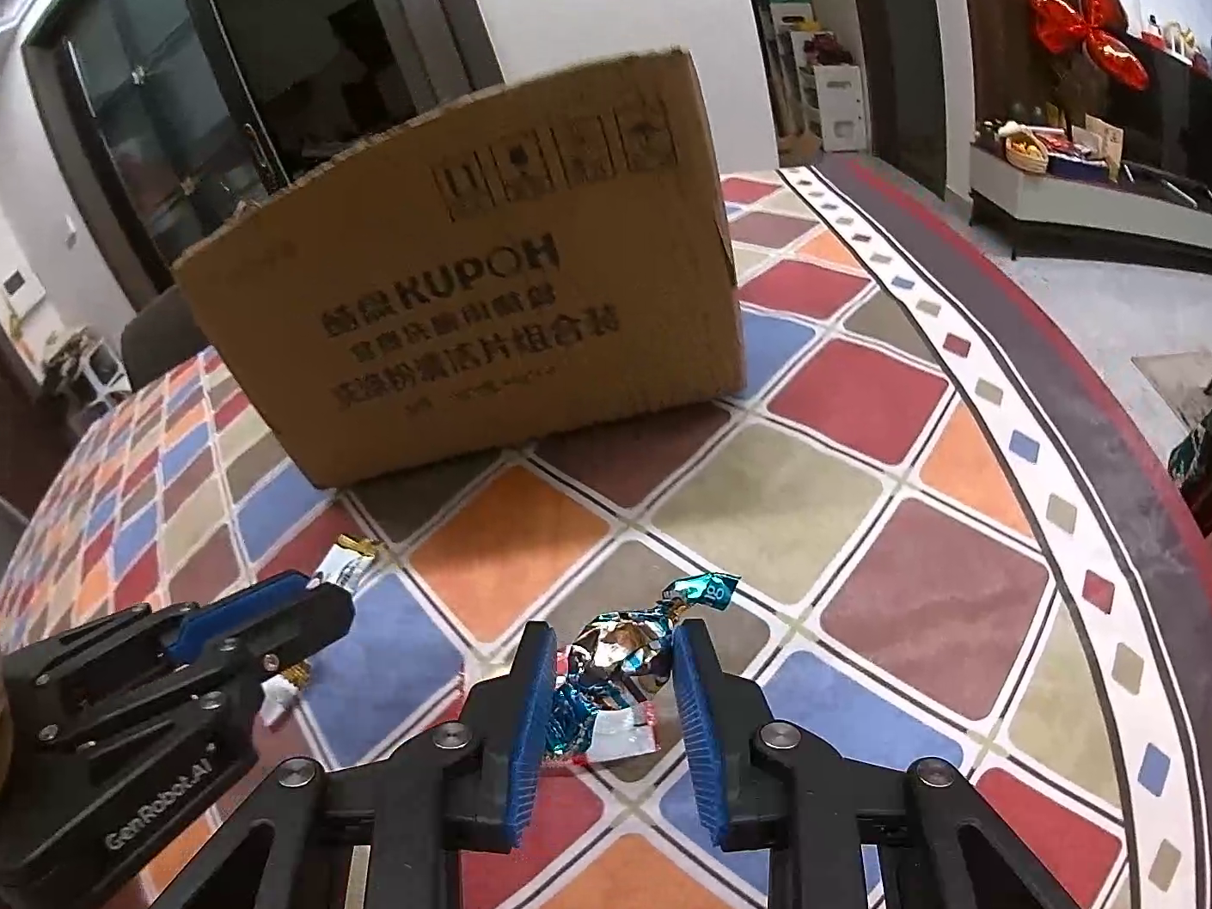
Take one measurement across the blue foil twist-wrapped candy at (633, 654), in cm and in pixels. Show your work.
Real size: about 2.2 cm
Edge pixels: (600, 614), (661, 688)
Apparent size = sqrt((661 - 600)^2 + (688 - 614)^2) = 96 px
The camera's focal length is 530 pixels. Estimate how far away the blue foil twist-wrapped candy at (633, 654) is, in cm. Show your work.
Distance = focal length * real size / apparent size = 530 * 2.2 / 96 = 12.1 cm
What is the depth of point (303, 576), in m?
0.161
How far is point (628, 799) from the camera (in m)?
0.136
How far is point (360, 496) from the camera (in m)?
0.257
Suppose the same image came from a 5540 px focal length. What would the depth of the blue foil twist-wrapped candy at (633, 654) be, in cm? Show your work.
Distance = focal length * real size / apparent size = 5540 * 2.2 / 96 = 127.0 cm
